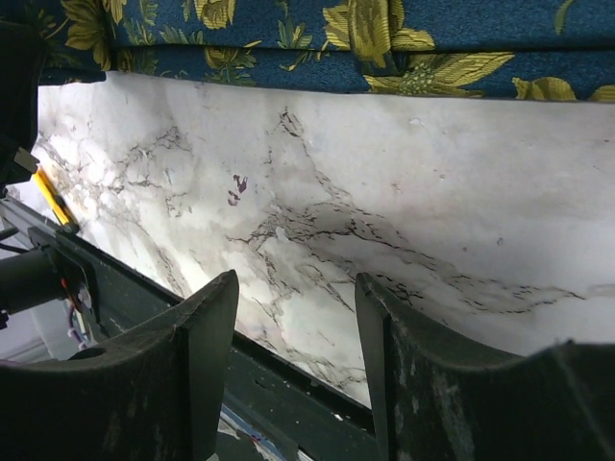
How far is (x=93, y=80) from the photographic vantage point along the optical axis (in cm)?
21.6

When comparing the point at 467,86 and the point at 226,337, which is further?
the point at 226,337

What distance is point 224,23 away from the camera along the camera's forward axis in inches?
5.55

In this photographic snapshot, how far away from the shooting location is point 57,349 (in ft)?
2.02

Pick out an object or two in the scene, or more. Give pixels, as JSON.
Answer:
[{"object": "tie", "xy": [336, 38]}]

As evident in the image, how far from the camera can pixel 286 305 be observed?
7.44 inches

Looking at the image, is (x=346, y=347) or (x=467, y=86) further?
(x=346, y=347)

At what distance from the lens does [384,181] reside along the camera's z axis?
0.13 m

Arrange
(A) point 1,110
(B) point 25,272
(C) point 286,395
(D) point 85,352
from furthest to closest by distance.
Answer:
1. (B) point 25,272
2. (C) point 286,395
3. (A) point 1,110
4. (D) point 85,352

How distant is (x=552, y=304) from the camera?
0.11 meters

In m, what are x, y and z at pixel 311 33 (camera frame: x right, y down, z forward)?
(0.000, -0.063, 0.118)

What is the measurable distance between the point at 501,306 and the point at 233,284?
0.09 meters

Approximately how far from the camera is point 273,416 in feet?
0.76

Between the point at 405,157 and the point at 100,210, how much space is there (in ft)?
0.95

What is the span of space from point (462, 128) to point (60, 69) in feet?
0.69

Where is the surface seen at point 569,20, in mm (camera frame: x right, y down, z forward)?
(54, -45, 78)

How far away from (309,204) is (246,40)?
2.61 inches

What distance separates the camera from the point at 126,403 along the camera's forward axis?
61 mm
